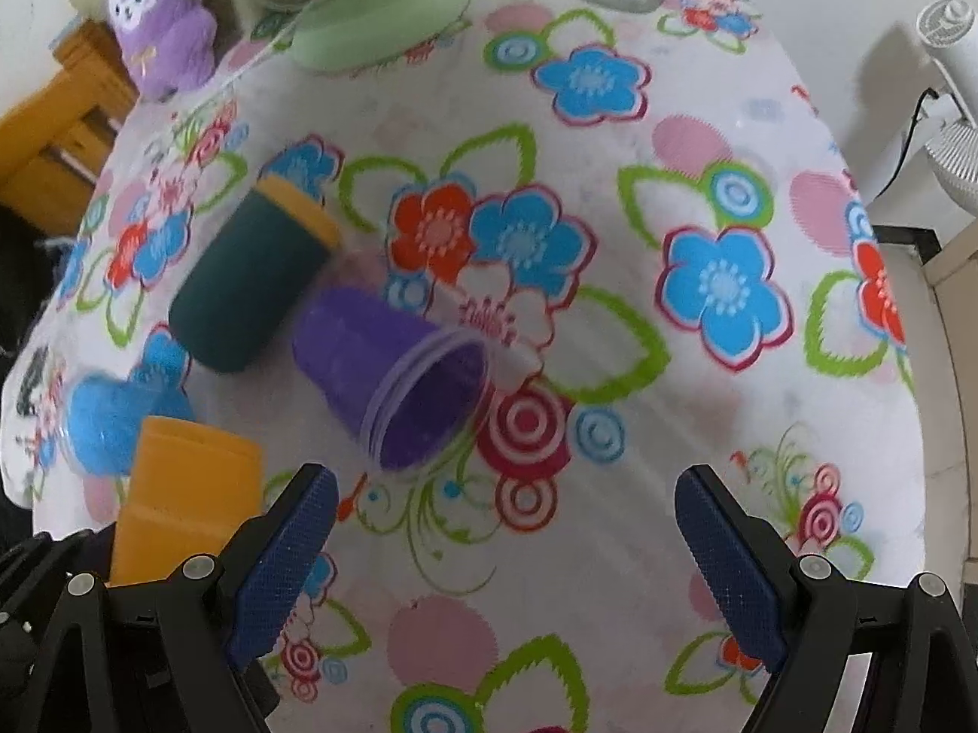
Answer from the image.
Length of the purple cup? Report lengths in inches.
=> 3.5 inches
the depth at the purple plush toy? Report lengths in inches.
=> 12.3 inches
